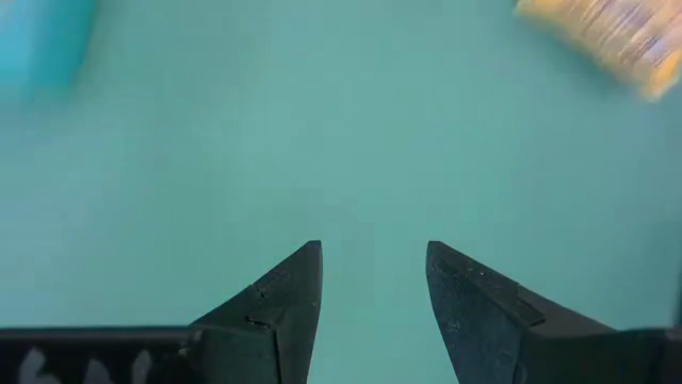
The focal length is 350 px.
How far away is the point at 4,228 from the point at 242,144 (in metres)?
0.13

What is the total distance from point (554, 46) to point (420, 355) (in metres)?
0.26

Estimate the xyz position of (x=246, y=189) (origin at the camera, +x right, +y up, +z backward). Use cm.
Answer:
(-6.1, 0.4, -21.7)

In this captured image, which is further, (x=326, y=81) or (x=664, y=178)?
(x=664, y=178)

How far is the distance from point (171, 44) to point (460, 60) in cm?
19.6

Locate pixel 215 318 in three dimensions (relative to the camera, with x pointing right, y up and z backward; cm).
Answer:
(-2.3, -2.2, -6.1)

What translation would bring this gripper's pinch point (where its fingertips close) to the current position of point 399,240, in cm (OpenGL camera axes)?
(2.9, -1.3, -13.3)

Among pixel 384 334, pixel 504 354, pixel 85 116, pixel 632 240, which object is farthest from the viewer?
pixel 632 240

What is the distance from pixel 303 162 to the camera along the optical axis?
0.741 ft

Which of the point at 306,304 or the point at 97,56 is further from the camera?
the point at 97,56

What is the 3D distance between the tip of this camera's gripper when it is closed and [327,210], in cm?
12.3

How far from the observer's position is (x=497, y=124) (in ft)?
0.86

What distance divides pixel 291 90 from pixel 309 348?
175 mm

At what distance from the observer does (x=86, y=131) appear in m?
0.20

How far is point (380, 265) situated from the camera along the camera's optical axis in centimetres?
24.0

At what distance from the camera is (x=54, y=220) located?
7.55 inches

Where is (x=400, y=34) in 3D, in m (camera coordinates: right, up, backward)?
(0.039, 0.113, -0.241)

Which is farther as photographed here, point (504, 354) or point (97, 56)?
point (97, 56)

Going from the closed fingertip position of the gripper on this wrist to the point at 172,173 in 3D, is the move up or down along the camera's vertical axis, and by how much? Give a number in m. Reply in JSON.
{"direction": "up", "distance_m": 0.032}

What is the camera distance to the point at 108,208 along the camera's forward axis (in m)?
0.20

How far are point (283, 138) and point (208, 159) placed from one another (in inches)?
1.90

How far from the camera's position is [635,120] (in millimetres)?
295

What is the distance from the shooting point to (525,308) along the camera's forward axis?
6.4cm

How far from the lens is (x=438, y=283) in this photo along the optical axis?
0.09 meters

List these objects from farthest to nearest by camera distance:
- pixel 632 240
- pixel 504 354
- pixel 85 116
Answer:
pixel 632 240, pixel 85 116, pixel 504 354

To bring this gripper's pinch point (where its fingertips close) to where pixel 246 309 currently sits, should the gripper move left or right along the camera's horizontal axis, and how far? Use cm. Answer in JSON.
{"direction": "left", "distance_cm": 2.8}

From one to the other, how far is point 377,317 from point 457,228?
8.6 cm
